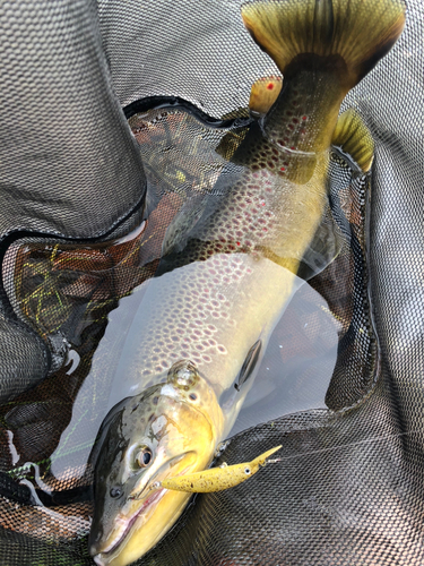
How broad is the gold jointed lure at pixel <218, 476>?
approx. 1.3cm
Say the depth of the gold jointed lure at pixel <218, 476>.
approx. 32.1cm
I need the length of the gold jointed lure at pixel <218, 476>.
approx. 7.0cm
